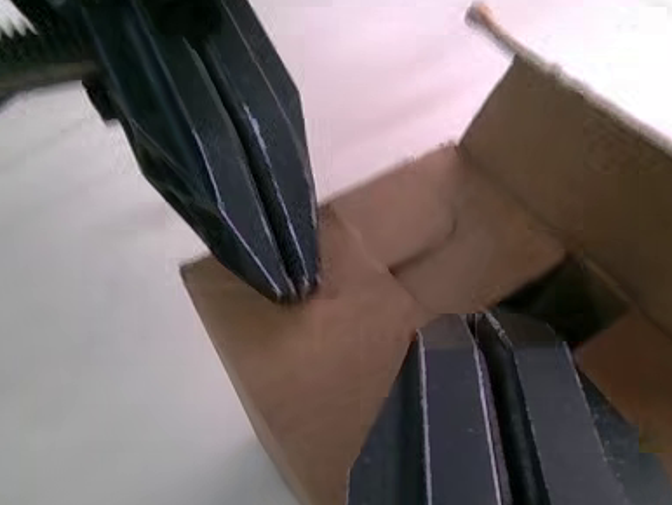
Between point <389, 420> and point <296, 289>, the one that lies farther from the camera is point <296, 289>.
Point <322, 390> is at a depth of 11.2 cm.
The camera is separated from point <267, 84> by 13.4 cm.
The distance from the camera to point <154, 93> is 12.6 cm.
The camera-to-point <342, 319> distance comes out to 12.1 cm.
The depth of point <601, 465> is 6.0 cm.
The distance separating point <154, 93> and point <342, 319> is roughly 5.1 cm.
